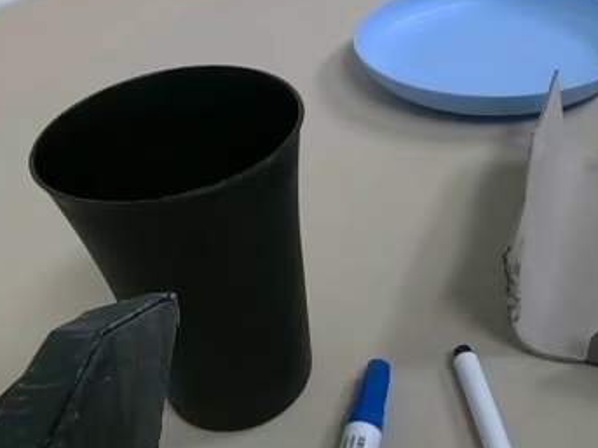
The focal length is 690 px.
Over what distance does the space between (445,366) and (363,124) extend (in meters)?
0.187

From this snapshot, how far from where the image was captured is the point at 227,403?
239 millimetres

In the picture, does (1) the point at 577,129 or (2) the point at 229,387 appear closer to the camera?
(2) the point at 229,387

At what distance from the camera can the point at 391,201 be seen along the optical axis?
0.353 metres

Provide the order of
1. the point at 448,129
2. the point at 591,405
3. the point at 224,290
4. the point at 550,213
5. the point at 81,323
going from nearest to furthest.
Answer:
1. the point at 81,323
2. the point at 224,290
3. the point at 591,405
4. the point at 550,213
5. the point at 448,129

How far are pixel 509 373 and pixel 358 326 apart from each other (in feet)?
0.212

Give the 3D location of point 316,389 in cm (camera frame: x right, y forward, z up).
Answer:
(0.7, 26.6, -6.5)

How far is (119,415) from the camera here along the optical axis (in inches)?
3.13

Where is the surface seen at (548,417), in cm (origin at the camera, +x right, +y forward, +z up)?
(9.1, 24.5, -7.1)

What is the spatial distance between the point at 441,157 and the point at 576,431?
180 millimetres

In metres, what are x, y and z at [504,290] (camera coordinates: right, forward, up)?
(0.090, 0.296, -0.029)

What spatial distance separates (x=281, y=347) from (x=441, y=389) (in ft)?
0.225

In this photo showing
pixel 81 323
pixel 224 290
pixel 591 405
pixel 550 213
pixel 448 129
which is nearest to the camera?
pixel 81 323

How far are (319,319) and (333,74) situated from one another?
22.3 centimetres

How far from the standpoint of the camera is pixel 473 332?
27.9 cm

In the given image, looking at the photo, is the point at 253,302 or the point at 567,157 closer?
the point at 253,302

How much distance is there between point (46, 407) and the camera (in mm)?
68

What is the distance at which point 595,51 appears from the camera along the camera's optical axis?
1.458 feet

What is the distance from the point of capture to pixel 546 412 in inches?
9.71

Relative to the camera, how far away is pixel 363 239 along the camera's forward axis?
332 millimetres

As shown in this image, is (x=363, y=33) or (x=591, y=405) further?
(x=363, y=33)

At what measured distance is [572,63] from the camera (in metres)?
0.442
